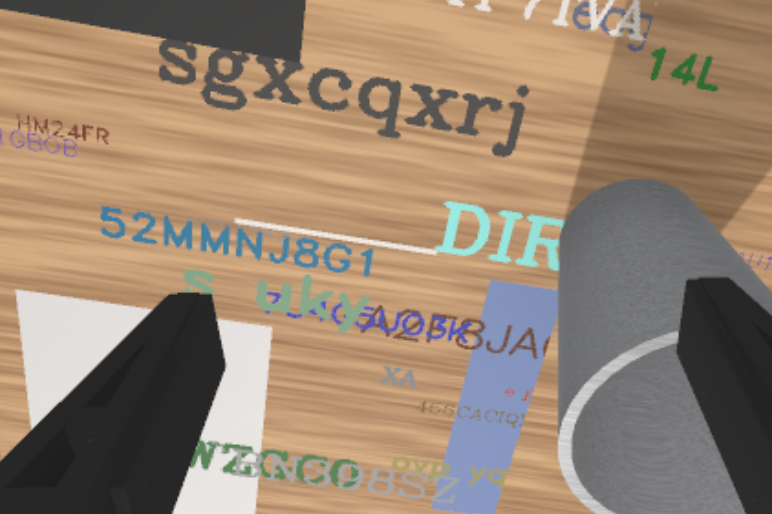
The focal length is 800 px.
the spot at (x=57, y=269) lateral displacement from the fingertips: left 0.13 metres
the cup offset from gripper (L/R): right 0.06 metres
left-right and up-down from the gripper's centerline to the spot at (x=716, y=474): right 0.07 metres, down 0.09 metres
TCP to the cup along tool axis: 0.08 metres
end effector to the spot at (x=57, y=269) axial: 0.13 metres
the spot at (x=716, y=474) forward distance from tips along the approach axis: 0.06 metres
